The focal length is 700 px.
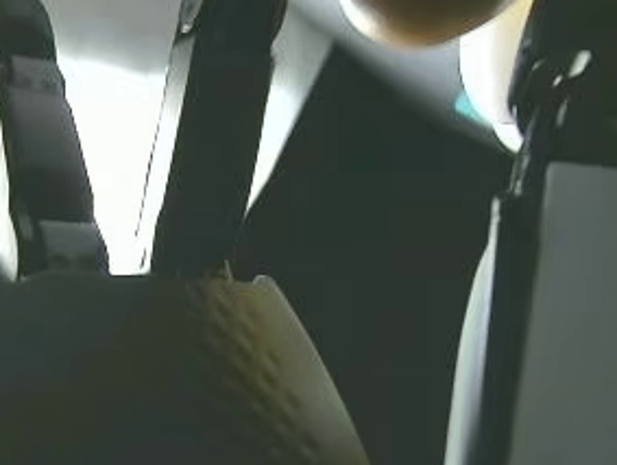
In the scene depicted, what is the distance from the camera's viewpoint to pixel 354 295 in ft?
2.329

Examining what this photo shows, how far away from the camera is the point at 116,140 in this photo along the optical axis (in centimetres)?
44.3

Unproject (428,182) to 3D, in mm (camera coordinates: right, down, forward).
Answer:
(119, -51, 740)

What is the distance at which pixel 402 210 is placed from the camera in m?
0.730

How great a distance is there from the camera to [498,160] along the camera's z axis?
0.759m

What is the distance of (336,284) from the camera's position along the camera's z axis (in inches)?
27.76

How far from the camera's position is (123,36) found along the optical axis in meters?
0.409

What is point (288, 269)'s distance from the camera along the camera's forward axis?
0.685m

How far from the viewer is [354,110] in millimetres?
677

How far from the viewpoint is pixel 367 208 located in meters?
0.715
